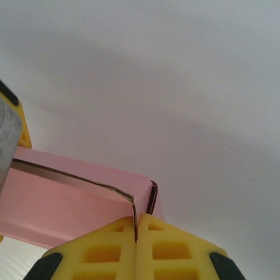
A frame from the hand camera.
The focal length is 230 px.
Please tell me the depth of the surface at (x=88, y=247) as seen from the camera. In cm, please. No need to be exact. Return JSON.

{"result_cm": 7}

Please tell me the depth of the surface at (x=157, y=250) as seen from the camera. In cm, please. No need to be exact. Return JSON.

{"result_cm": 7}

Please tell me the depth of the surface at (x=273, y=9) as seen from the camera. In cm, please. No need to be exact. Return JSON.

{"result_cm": 25}

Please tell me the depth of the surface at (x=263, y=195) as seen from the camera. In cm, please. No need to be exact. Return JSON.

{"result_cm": 19}

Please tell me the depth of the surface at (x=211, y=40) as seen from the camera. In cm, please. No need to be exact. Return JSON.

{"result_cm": 25}

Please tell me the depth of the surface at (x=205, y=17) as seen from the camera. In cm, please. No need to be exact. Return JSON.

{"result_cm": 26}

